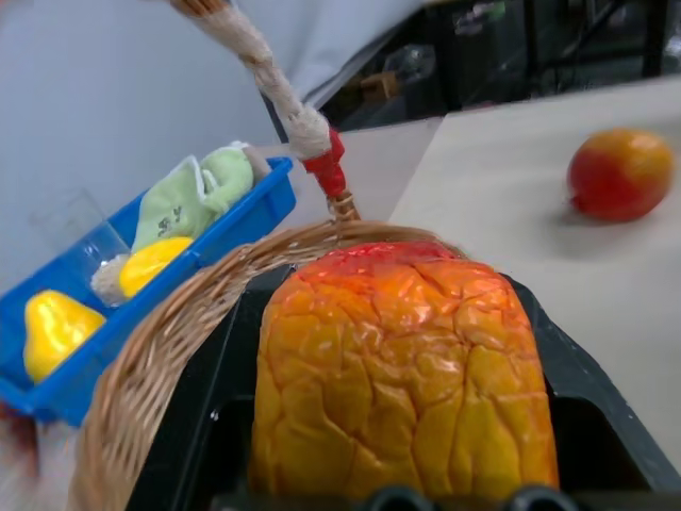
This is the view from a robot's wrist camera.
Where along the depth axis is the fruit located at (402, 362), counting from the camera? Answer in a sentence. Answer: The depth is 2.3 inches.
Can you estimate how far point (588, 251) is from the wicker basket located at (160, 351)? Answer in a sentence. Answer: They're about 12.3 inches apart.
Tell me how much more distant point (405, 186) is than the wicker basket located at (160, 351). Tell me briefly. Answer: 9.8 inches, approximately.
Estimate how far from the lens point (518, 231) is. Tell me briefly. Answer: Around 14.3 inches.
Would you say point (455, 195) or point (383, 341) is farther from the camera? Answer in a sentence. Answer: That's point (455, 195).
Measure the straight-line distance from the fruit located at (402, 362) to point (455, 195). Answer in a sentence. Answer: My estimate is 16.2 inches.
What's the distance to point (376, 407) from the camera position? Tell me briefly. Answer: Close to 2.3 inches.
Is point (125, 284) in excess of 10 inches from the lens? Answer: Yes.
